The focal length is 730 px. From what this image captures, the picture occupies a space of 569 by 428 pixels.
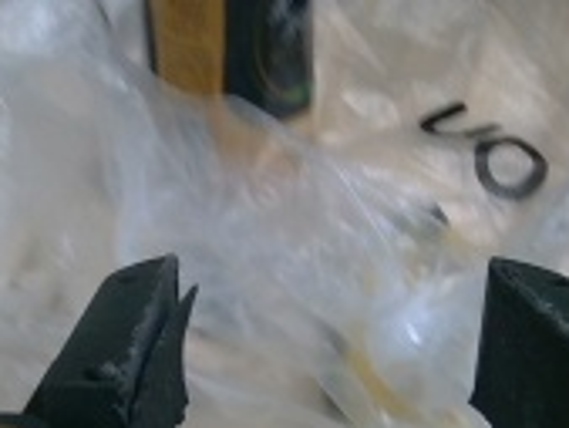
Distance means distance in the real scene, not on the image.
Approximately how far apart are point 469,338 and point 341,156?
0.106 meters

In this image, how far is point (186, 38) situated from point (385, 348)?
0.323 ft

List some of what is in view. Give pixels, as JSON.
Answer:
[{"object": "film", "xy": [297, 254]}]

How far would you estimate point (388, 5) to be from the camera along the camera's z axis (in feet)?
1.033

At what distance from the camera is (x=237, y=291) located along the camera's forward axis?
0.623 ft

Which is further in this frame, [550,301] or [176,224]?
[176,224]

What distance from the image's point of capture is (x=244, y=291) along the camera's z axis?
188 millimetres

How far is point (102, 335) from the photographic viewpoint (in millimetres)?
80

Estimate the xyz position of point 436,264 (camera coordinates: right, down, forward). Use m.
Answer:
(0.040, 0.014, 0.194)

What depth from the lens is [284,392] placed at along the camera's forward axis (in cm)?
21.8

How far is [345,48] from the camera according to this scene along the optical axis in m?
0.299

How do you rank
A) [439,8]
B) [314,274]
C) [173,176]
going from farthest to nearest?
[439,8] → [173,176] → [314,274]

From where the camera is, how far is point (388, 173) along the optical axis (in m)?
0.258

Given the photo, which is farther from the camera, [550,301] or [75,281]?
[75,281]

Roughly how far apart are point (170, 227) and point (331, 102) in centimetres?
10.3

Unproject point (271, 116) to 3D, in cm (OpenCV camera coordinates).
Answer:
(-0.4, -2.8, 21.5)

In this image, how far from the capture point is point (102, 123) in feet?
0.689

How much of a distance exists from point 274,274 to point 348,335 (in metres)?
0.024
